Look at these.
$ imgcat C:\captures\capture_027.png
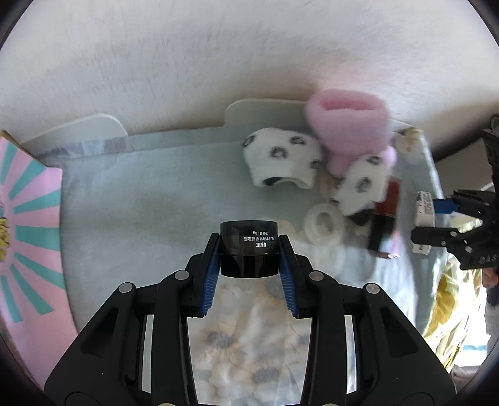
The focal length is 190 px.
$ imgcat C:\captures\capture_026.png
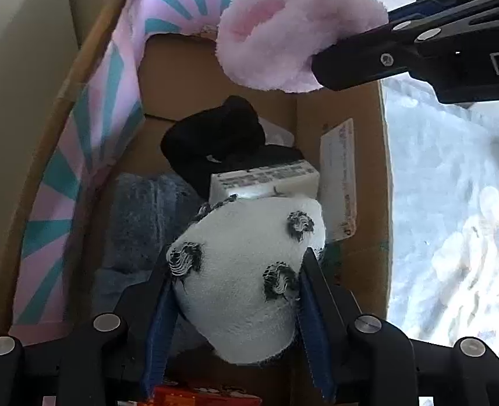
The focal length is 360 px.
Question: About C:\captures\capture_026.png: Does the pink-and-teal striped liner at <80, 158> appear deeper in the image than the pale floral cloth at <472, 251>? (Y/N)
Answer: N.

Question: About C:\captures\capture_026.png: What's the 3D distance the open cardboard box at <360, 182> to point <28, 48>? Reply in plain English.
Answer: The actual distance between the open cardboard box at <360, 182> and point <28, 48> is close to 26 cm.

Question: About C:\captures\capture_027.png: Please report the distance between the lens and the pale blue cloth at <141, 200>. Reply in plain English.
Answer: The image puts the pale blue cloth at <141, 200> at a depth of 16 cm.

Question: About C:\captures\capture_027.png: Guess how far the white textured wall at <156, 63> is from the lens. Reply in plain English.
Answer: Relative to the camera, the white textured wall at <156, 63> sits at a depth of 12 cm.

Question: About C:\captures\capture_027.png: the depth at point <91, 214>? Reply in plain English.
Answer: The distance between the camera and point <91, 214> comes out to 14 cm.

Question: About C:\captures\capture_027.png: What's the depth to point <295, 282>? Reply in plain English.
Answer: The range from the camera to point <295, 282> is 8 cm.

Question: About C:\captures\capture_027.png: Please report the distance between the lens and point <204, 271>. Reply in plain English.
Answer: Point <204, 271> sits 8 cm from the camera.

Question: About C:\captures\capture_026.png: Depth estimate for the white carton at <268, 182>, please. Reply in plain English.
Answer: Along the camera's viewing axis, the white carton at <268, 182> is 21 cm out.

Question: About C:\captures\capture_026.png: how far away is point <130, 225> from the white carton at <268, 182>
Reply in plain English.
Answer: distance from the white carton at <268, 182> to point <130, 225> is roughly 9 cm

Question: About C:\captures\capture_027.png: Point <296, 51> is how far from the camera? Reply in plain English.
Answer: The estimated depth of point <296, 51> from the camera is 13 cm.

